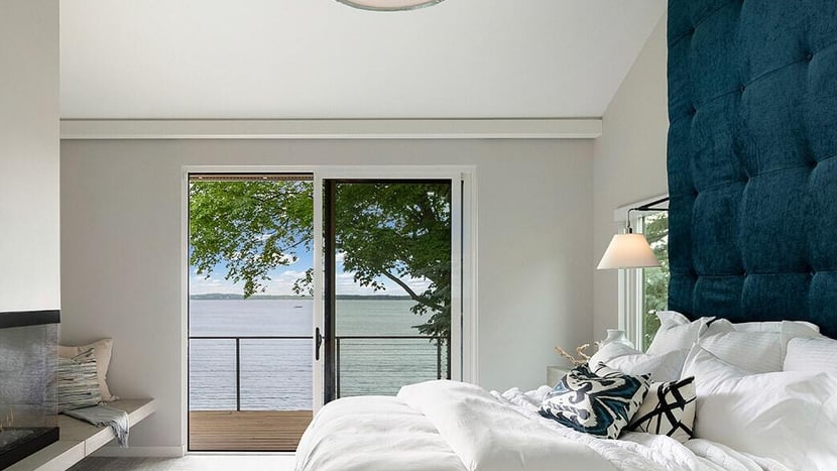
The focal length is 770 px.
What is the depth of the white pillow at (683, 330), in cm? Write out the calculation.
Endpoints: (657, 314), (731, 324)
Real size ≈ 33.4 cm
Size in the image = sqrt((731 - 657)^2 + (324 - 314)^2) = 75 px
Depth = focal length * real size / size in the image = 770 * 33.4 / 75 = 342.9 cm
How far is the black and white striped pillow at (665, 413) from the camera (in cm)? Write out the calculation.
Endpoints: (626, 427), (694, 427)
Real size ≈ 23.8 cm
Size in the image = 694 - 626 = 68 px
Depth = focal length * real size / size in the image = 770 * 23.8 / 68 = 269.5 cm
